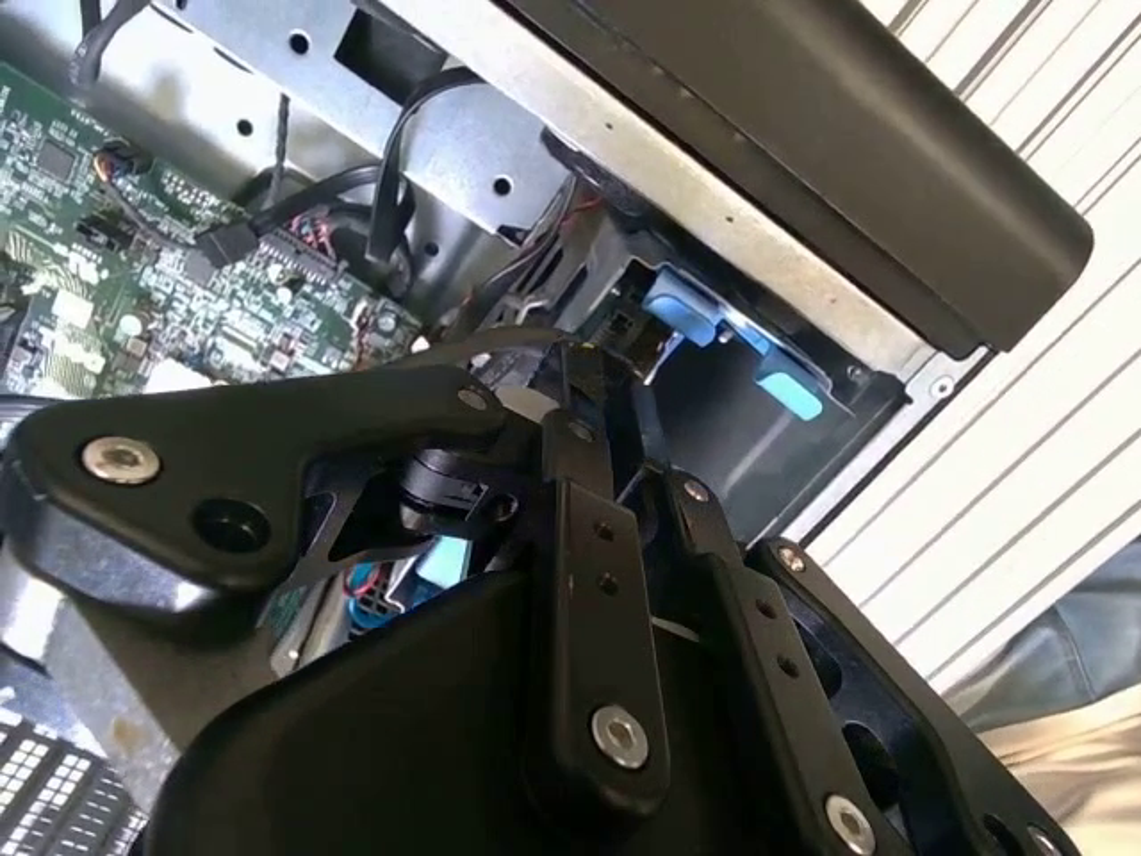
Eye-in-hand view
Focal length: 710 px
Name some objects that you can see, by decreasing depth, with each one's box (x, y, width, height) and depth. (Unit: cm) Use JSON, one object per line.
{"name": "green circuit board", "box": [0, 64, 417, 334], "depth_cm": 28.3}
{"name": "black cable", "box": [103, 178, 93, 73], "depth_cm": 26.6}
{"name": "black cable", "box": [250, 164, 132, 71], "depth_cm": 26.2}
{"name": "black cable", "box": [365, 68, 118, 194], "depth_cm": 20.7}

